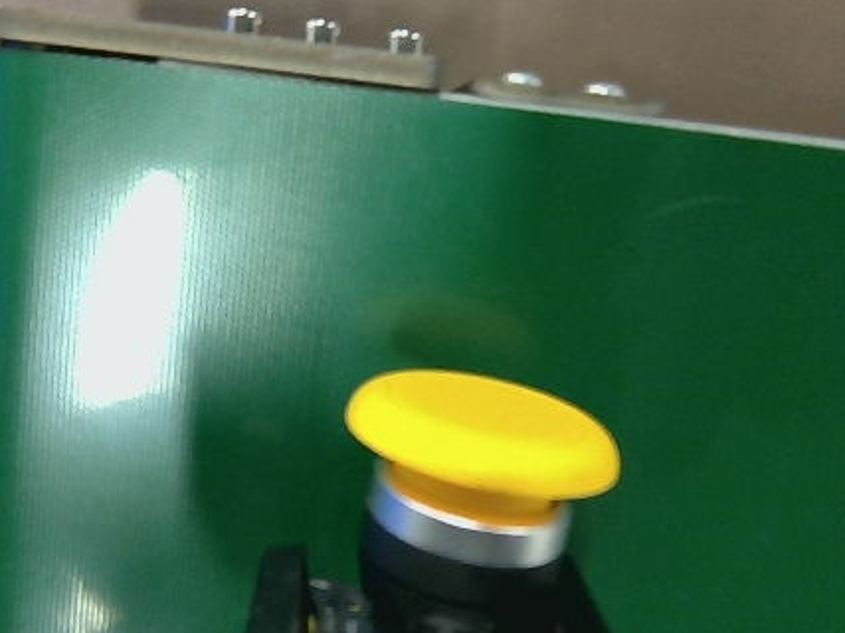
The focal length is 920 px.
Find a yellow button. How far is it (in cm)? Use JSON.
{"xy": [497, 448], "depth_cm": 14.3}
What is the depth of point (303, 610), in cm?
14.3
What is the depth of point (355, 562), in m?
0.17
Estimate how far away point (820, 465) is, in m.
0.17
